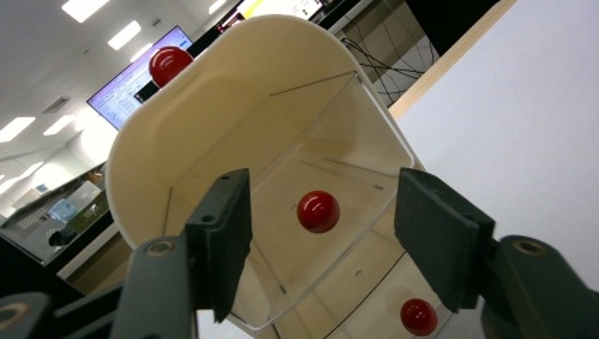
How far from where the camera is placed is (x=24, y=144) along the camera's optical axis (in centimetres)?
314.6

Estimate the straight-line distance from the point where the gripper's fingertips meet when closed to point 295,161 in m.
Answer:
0.17

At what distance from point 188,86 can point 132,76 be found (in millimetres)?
3638

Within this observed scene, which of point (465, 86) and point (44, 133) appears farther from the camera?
point (44, 133)

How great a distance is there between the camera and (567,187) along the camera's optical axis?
0.694 feet

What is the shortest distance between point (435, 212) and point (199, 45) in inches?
74.86

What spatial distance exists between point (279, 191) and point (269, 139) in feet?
0.16

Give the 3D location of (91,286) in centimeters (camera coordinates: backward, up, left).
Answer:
(-153.5, -58.7, 105.1)

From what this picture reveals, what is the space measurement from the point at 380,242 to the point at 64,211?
3.27 metres

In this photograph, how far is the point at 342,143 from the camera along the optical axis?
22.6 centimetres

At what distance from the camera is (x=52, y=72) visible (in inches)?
114.93

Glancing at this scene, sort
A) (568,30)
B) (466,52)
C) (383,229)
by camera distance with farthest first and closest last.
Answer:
(466,52) > (568,30) > (383,229)

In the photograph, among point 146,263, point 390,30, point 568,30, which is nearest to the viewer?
point 146,263

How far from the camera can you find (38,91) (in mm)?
2953

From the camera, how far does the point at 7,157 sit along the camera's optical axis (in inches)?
122.75

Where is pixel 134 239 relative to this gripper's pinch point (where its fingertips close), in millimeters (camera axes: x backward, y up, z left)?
(-10, -21, 76)

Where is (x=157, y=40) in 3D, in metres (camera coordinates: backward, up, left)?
(-3.311, 1.409, 1.540)

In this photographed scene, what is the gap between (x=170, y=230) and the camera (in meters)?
0.17

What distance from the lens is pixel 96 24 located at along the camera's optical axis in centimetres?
292.7

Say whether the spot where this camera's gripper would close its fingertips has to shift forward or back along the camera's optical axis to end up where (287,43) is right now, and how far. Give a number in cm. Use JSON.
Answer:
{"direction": "forward", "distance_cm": 3.8}

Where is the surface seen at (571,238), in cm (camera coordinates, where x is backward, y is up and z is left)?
(-18.6, -4.2, -16.6)

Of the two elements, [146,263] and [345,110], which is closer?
[146,263]

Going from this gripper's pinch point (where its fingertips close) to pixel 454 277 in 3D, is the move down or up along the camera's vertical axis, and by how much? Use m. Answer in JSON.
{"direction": "down", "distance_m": 0.018}

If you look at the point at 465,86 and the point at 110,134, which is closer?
the point at 465,86

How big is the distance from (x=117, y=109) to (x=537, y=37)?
3.64 metres

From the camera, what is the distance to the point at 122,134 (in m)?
0.12

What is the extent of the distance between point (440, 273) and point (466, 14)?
1.33 m
